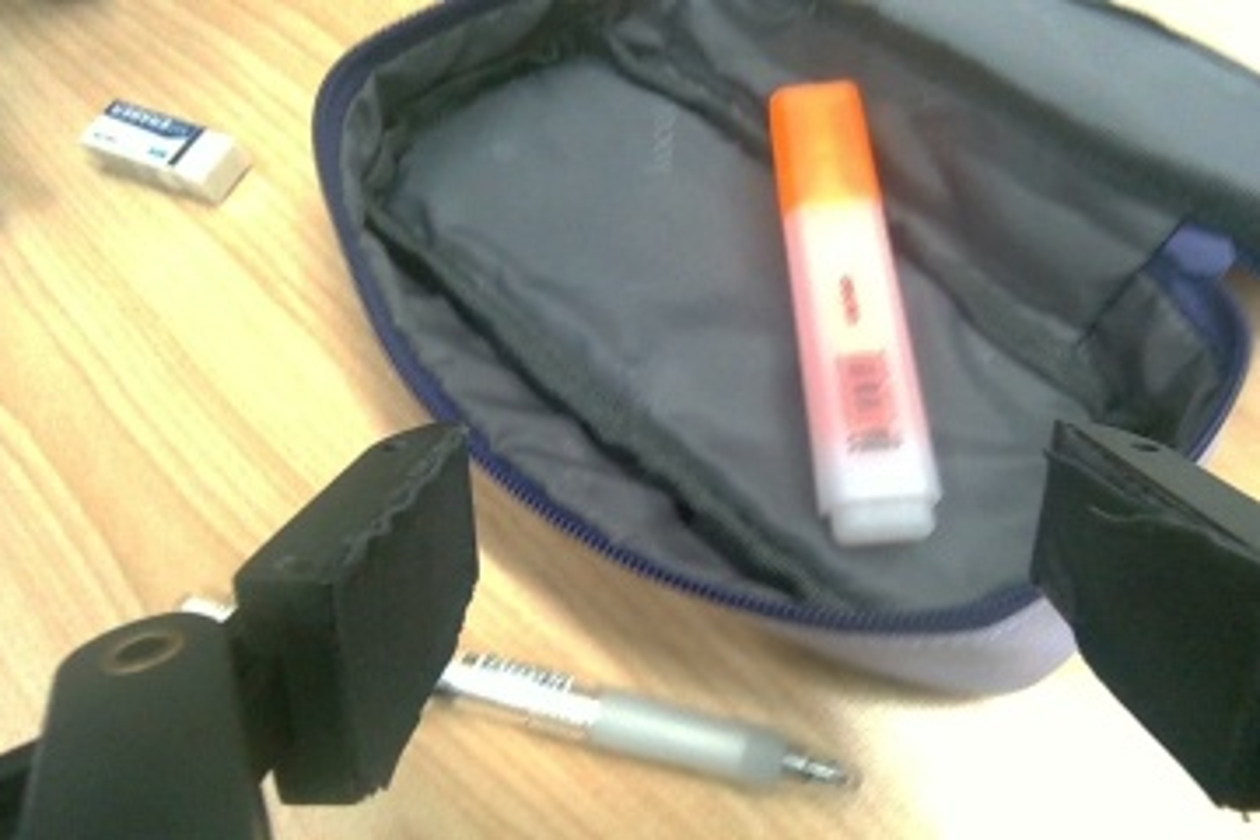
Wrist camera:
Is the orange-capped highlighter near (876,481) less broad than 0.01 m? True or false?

false

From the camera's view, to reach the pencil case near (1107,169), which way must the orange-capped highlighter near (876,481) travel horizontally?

right

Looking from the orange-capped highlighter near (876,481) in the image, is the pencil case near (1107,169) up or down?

up

